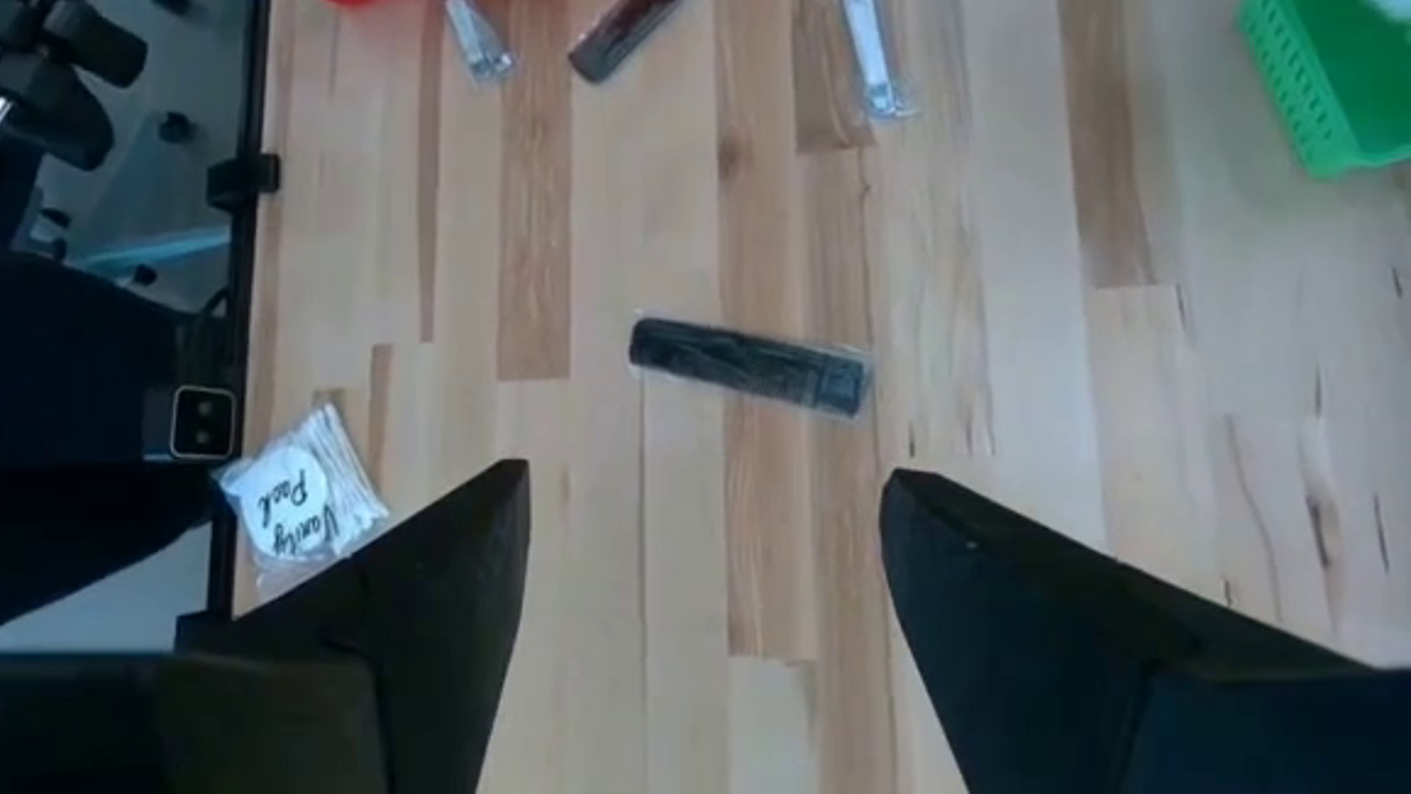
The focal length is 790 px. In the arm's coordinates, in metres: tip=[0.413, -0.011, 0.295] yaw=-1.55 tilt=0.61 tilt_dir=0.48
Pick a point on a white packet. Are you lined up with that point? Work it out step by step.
White packet: at (306, 504)
Going straight down, the gripper lands at: (833, 500)
Error right in the picture ~ -0.296 m
Error up in the picture ~ -0.003 m
Picture right, in the arm's axes = (cos(yaw), sin(yaw)) = (cos(-1.55), sin(-1.55)) = (0.021, -1.000)
Picture up, in the arm's axes = (-sin(yaw), cos(yaw)) = (1.000, 0.021)
Move = error right * picture right + error up * picture up = -0.296 * (0.021, -1.000) + (-0.003) * (1.000, 0.021) = (-0.009, 0.296) m
Goal = tip + move = (0.413, -0.011) + (-0.009, 0.296) = (0.404, 0.285) m
Length of the move = sqrt((-0.009)**2 + 0.296**2) = 0.296 m
Lined up (within 0.02 m)? 0.296 >= 0.02, so no
